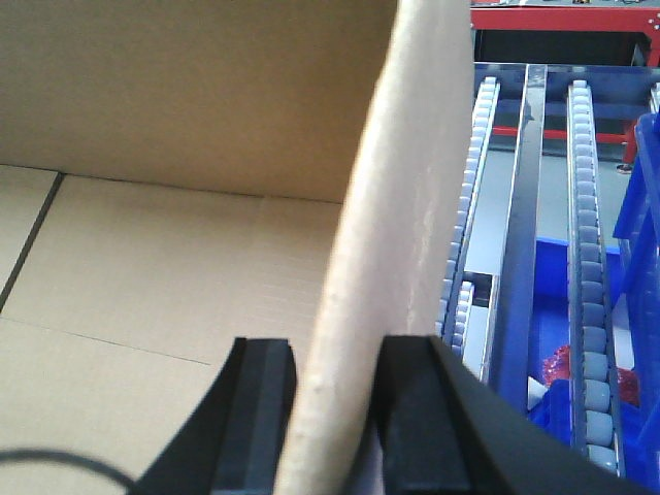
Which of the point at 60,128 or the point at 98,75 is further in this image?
the point at 60,128

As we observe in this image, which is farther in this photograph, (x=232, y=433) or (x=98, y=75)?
(x=98, y=75)

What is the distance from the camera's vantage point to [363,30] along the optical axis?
0.192 m

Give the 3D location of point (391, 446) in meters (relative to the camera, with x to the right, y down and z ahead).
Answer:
(0.010, 0.034, 0.079)

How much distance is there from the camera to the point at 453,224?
0.245m

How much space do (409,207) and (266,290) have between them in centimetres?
23.6

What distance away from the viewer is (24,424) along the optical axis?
0.341 m

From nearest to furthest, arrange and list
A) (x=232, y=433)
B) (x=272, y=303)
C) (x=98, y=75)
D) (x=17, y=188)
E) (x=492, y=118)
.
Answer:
(x=232, y=433), (x=98, y=75), (x=272, y=303), (x=17, y=188), (x=492, y=118)

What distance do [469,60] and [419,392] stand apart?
0.165 meters

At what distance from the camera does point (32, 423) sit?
341 millimetres

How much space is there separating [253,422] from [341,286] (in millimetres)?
26

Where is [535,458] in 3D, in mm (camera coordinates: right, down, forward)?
(28, 30, 68)

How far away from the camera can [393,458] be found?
76mm

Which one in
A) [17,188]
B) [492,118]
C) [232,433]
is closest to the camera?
[232,433]

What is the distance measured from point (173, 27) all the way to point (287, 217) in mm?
167

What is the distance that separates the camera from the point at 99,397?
1.100ft

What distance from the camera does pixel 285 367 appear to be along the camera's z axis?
9.7cm

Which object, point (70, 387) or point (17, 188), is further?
point (17, 188)

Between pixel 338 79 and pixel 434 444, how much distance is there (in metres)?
0.175

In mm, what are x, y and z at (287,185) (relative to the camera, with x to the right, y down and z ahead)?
(-28, -31, 344)

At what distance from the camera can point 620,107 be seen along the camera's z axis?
0.873 meters

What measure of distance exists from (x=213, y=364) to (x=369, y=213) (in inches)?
10.49

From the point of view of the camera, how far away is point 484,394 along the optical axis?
0.280ft
